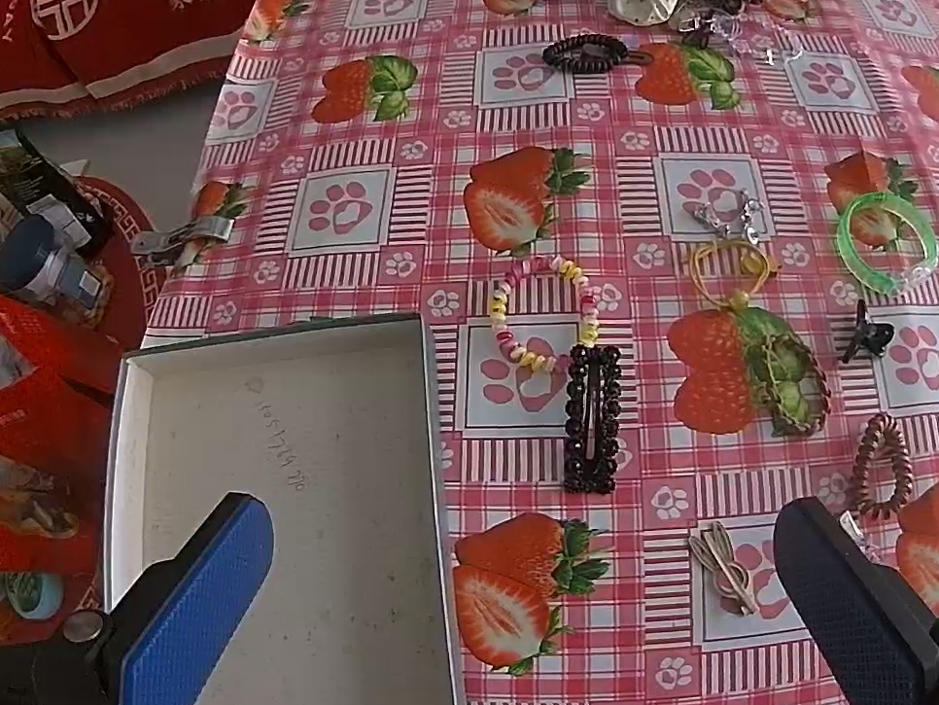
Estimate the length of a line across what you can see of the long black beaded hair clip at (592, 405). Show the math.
True size ~ 7.9 cm
Edge pixels: (589, 492), (595, 346)
Apparent size = sqrt((595 - 589)**2 + (492 - 346)**2) = 146 px
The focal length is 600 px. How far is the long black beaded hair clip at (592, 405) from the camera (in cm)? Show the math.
Distance = focal length * true size / apparent size = 600 * 7.9 / 146 = 32.5 cm
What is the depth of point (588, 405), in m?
0.316
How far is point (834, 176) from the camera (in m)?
0.381
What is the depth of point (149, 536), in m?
0.309
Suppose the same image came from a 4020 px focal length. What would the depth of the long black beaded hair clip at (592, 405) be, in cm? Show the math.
Distance = focal length * true size / apparent size = 4020 * 7.9 / 146 = 217.5 cm
